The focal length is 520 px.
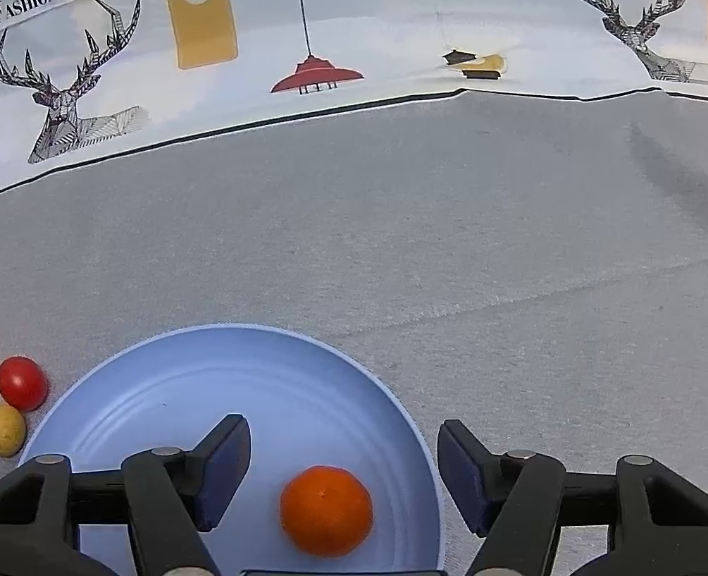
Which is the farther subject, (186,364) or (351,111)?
(351,111)

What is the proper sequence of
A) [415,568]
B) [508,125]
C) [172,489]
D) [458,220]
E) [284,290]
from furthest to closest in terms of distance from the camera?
[508,125], [458,220], [284,290], [415,568], [172,489]

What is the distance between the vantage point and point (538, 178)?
1.126ft

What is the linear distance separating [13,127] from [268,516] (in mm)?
463

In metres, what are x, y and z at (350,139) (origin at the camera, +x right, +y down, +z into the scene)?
(-0.002, -0.109, 0.377)

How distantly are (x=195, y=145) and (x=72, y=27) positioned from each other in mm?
220

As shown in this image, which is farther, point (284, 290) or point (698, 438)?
point (284, 290)

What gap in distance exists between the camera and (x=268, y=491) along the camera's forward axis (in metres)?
0.219

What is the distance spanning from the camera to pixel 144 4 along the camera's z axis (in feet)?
1.405

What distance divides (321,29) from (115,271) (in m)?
0.309

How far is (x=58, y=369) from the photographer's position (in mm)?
268

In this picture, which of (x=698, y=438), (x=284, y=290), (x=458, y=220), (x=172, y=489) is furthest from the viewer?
(x=458, y=220)

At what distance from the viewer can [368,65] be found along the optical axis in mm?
446

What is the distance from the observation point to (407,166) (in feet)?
1.163

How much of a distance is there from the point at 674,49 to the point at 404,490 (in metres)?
0.571

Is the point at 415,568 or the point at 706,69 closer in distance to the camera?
the point at 415,568

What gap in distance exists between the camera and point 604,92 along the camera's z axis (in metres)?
0.417

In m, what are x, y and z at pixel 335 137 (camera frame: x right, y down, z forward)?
(-0.013, -0.112, 0.380)

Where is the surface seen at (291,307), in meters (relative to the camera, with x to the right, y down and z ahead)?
(-0.034, 0.011, 0.287)

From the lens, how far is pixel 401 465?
0.701ft

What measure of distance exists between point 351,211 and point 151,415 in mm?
172

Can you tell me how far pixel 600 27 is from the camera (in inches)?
19.03

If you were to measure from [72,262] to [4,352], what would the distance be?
0.077 meters
